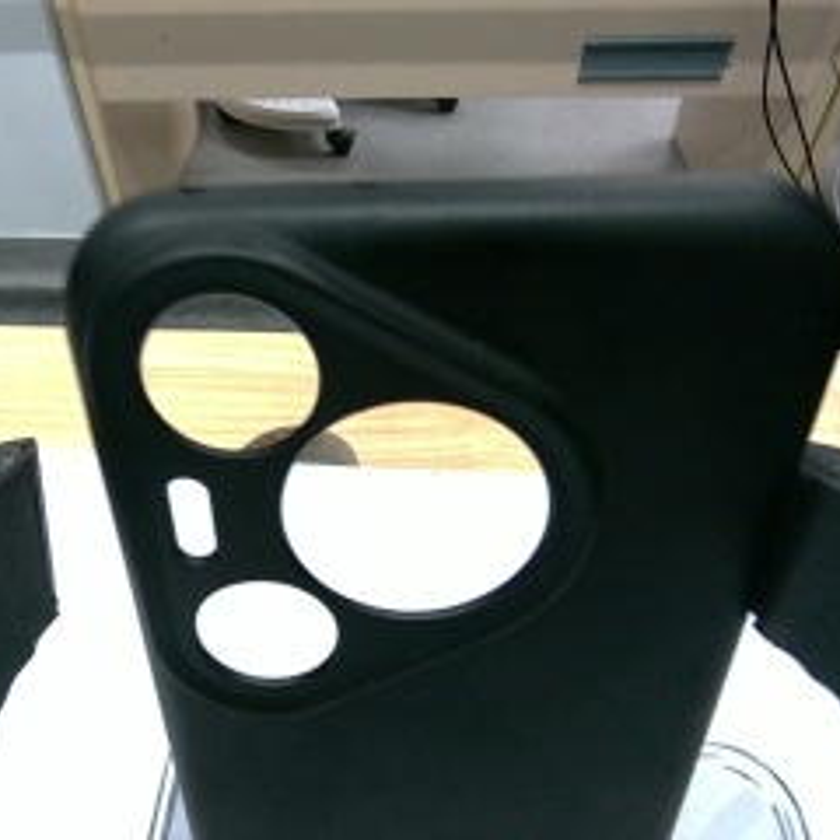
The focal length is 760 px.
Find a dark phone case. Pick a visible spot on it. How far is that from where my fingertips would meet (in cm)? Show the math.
Where the fingertips would meet: at (390, 464), depth ≈ 11.2 cm
Dark phone case: at (607, 309), depth ≈ 6.3 cm
Forward = object depth - fingertip depth = 6.3 - 11.2 = -4.9 cm
Right of the fingertips ≈ 1.4 cm
Down from the fingertips ≈ -1.6 cm
Total distance = √(forward² + right² + down²) = √((-4.9)² + 1.4² + (-1.6)²) = 5.3 cm
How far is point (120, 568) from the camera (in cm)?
24.2
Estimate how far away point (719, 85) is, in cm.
115.0
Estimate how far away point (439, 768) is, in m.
0.091
